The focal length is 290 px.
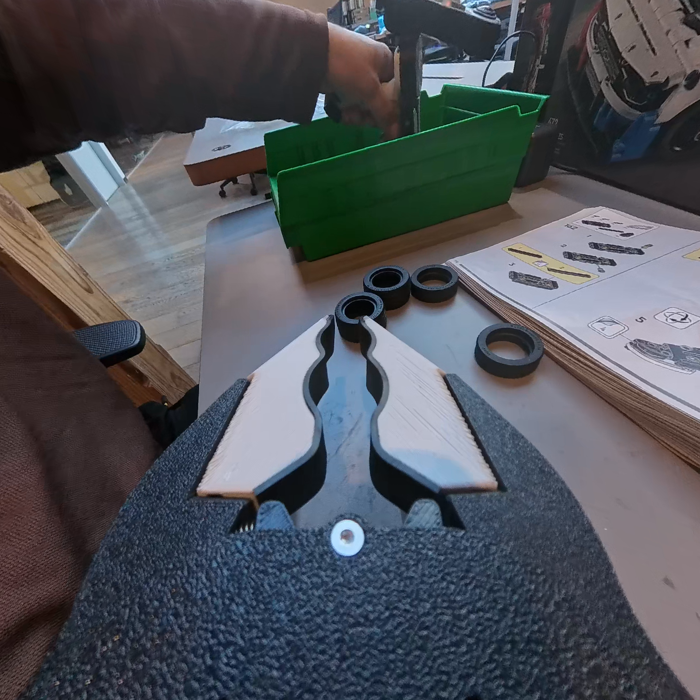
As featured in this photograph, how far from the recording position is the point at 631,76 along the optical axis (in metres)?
0.303

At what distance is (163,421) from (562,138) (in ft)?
2.052

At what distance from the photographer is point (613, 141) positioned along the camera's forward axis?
0.338m

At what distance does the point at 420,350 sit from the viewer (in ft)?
0.768

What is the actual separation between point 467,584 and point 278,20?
450 mm

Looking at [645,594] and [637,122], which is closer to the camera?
[645,594]

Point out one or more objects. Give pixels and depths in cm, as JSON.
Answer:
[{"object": "open manual", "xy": [606, 303], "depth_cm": 20.8}, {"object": "bin", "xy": [397, 189], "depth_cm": 31.2}, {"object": "black tyre", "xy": [380, 311], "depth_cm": 24.0}]

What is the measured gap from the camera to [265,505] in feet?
0.195

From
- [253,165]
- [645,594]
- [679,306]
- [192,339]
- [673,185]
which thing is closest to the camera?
[645,594]

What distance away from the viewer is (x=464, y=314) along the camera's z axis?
25.3 centimetres

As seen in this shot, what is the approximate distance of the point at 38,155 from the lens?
0.975 feet

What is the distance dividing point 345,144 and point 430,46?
11.372 ft

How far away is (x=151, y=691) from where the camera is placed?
37 mm

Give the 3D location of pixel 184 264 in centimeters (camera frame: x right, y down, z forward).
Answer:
(-114.3, -59.4, 203.0)

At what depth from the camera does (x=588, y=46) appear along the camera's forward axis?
1.079 feet

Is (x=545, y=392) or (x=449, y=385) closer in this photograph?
(x=449, y=385)

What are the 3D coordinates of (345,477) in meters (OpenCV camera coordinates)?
(-0.003, 0.077, 0.178)

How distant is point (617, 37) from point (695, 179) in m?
0.170
